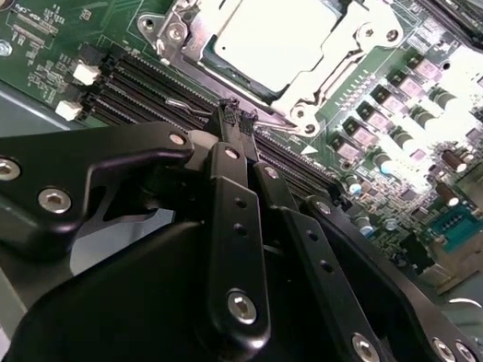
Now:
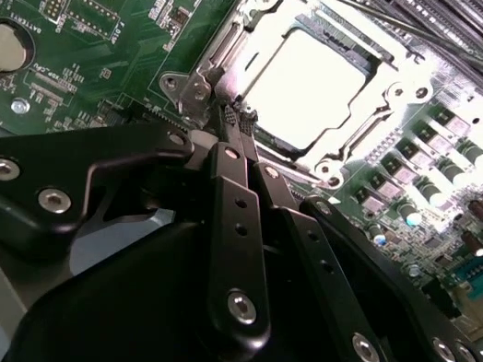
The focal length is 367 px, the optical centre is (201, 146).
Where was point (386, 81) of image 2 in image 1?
[357, 21]
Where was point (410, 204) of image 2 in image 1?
[385, 154]
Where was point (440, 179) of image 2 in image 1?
[413, 127]
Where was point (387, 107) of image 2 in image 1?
[359, 50]
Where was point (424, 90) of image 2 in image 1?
[395, 33]
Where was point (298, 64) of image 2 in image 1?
[270, 2]
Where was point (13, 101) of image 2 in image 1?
out of view
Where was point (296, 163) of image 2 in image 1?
[272, 108]
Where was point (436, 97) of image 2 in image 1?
[407, 41]
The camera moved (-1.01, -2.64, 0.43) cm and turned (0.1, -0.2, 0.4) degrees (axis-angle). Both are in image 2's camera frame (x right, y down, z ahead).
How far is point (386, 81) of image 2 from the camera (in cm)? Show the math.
In image 1: (357, 21)
Lens distortion: small
With the camera's turn undone = (357, 21) rotated by (-0.1, 0.2, -0.4) degrees = (358, 20)
Disparity in y = 20 - 81 = -61 px
Pixels from centre = 20 - 146 = -126 px
Depth = (focal length * move down - pixels from centre * move ahead) / disparity = (367 * (-2.64) - (-126) * 0.43) / (-61) = (-968.88 - (-54.18)) / (-61) = -914.7 / (-61) = 15.0 cm
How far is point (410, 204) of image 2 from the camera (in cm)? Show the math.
In image 1: (385, 154)
Lens distortion: small
With the camera's turn undone = (385, 154) rotated by (-0.1, 0.2, -0.4) degrees = (387, 153)
Disparity in y = 153 - 204 = -51 px
Pixels from centre = 153 - 146 = 7 px
Depth = (focal length * move down - pixels from centre * move ahead) / disparity = (367 * (-2.64) - 7 * 0.43) / (-51) = (-968.88 - 3.01) / (-51) = -971.89 / (-51) = 19.1 cm
